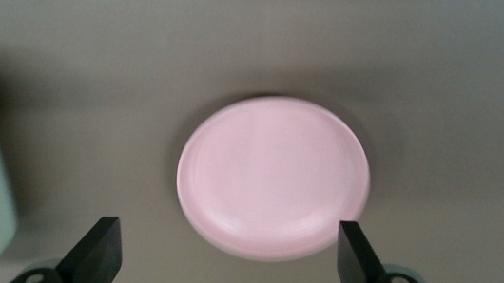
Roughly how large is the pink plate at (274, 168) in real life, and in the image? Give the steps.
True size ~ 20.1 cm
Edge pixels: (177, 179), (369, 179)
Size in the image = 369 - 177 = 192 px
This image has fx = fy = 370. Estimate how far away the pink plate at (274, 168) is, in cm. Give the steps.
Distance = focal length * true size / size in the image = 370 * 20.1 / 192 = 38.7 cm
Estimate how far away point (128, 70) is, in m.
0.354
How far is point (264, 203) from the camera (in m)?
0.415
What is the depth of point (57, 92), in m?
0.362
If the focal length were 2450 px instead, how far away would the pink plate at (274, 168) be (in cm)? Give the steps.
Distance = focal length * true size / size in the image = 2450 * 20.1 / 192 = 256.5 cm
